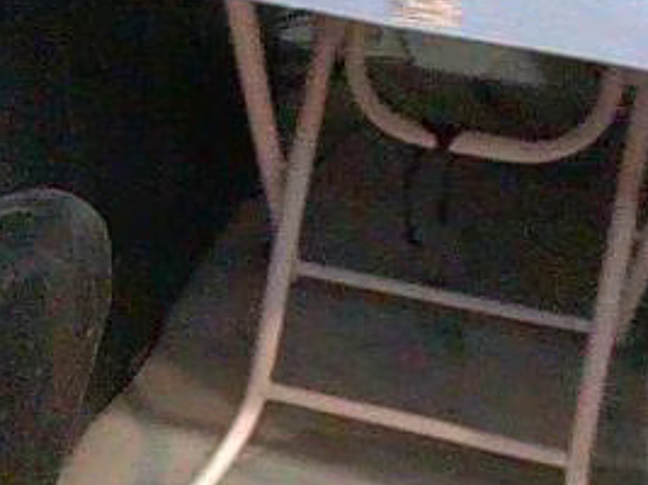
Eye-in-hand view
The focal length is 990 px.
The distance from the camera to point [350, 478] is 108 centimetres.
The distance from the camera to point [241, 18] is 77 centimetres.
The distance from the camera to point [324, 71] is 92 centimetres.
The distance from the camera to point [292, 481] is 108 centimetres.
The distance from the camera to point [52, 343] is 8 centimetres.
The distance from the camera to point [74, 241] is 9 centimetres.
